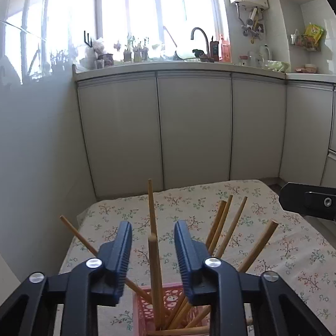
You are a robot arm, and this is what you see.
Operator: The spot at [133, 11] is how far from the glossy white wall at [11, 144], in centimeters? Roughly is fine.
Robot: It's about 157 centimeters.
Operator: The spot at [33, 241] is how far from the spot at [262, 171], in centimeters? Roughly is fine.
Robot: It's about 127 centimeters.
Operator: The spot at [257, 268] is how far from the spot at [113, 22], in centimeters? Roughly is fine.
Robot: It's about 182 centimeters.
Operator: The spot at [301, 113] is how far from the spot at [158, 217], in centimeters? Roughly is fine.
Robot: It's about 101 centimeters.
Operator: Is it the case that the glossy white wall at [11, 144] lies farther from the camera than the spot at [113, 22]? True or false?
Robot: false
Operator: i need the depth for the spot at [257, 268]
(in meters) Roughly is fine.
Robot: I'd say 0.32 meters.
